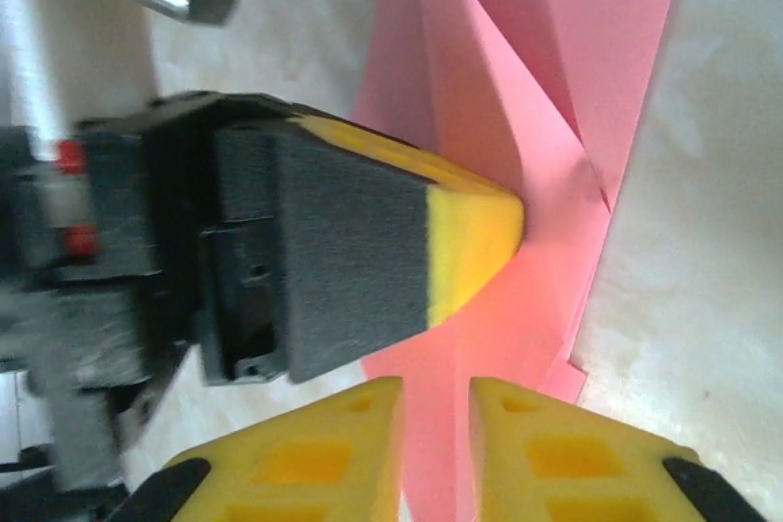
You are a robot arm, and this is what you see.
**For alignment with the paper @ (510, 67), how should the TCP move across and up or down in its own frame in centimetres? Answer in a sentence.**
Relative to where the gripper currently aims, the paper lies 2.1 centimetres right and 4.2 centimetres up.

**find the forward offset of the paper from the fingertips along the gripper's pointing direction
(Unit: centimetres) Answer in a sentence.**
The along-axis distance from the fingertips to the paper works out to 7.9 centimetres.

